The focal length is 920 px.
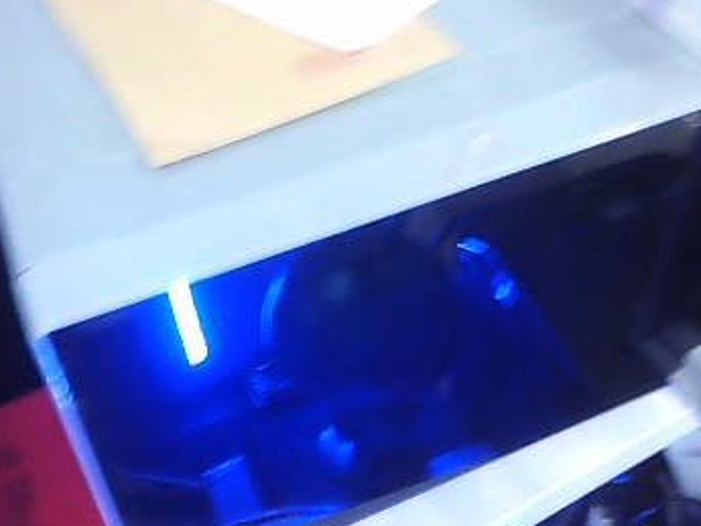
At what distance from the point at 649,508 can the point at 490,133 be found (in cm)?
69.2

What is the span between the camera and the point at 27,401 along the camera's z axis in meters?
0.79

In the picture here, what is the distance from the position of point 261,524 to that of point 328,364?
0.413 feet

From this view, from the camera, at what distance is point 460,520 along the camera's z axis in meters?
0.56

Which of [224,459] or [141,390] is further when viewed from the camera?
[224,459]

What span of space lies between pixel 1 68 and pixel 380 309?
197 millimetres

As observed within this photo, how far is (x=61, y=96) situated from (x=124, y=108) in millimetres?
31

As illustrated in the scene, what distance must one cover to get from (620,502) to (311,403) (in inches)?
25.54

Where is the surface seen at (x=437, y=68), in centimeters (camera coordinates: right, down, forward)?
(3.8, -8.5, 39.8)

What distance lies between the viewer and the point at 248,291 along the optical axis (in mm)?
343

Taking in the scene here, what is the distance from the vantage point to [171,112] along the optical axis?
0.38 m

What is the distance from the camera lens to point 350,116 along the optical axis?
0.38 m

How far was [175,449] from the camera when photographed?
15.78 inches

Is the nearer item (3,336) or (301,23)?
(301,23)

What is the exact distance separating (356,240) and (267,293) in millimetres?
39

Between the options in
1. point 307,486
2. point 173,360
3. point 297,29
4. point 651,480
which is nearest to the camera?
point 173,360

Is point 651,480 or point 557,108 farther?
point 651,480

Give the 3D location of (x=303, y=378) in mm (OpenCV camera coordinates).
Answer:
(-20, 51, 406)

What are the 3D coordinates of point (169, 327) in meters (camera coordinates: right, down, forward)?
(-0.066, 0.024, 0.339)

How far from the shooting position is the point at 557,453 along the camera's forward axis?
1.922 ft

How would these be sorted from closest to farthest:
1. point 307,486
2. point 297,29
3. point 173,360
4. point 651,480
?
point 173,360
point 297,29
point 307,486
point 651,480

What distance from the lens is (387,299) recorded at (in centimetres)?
38.7

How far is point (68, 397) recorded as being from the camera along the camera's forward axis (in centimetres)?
34.2
